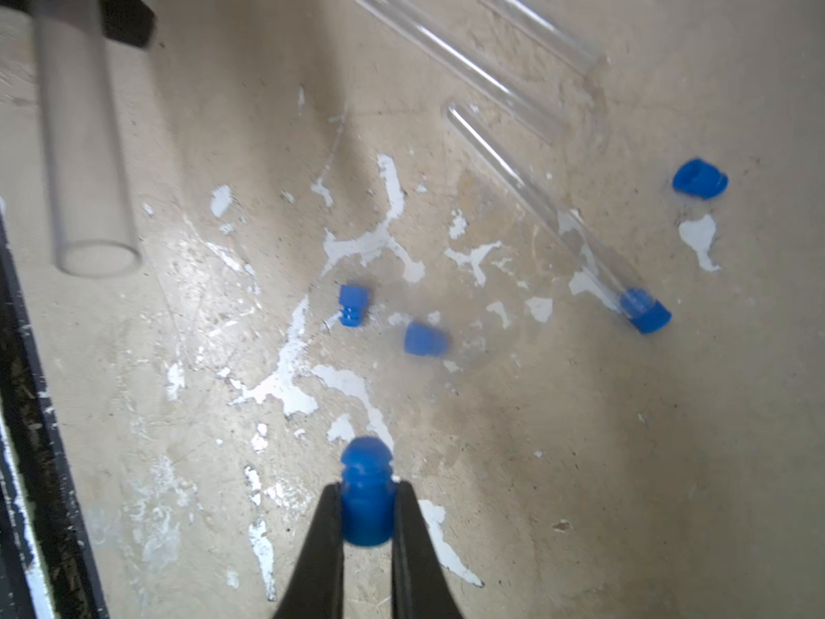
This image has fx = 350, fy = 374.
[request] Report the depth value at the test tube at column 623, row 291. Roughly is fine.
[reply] 19 cm
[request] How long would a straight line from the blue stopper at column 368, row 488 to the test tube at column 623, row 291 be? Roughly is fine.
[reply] 18 cm
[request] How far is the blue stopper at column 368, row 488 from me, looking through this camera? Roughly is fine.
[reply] 9 cm
